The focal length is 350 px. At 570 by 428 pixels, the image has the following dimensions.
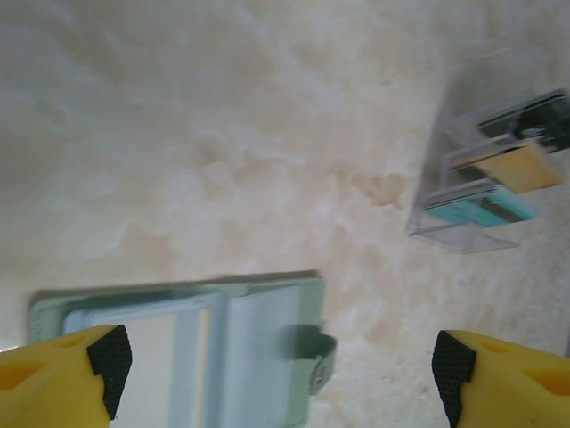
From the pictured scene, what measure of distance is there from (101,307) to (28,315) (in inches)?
1.07

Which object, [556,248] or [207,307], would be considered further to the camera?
[556,248]

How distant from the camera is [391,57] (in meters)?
0.246

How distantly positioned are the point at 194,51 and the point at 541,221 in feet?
1.618

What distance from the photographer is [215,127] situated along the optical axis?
0.581 feet

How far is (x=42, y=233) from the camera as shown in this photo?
5.52 inches

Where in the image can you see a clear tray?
(435,178)

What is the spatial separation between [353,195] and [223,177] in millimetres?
99

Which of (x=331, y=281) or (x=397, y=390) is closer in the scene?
(x=331, y=281)

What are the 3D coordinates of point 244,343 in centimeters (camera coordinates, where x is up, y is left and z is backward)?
(-7.1, 1.9, -19.5)

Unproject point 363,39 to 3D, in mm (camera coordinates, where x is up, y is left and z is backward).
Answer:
(116, -56, -228)

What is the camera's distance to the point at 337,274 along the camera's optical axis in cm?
24.4

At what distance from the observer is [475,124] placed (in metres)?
0.268

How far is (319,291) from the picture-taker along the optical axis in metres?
0.229

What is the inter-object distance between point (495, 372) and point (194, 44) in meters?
0.170

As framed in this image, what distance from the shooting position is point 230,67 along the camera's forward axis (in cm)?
17.7

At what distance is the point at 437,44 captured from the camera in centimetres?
27.5

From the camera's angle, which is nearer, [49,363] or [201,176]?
[49,363]
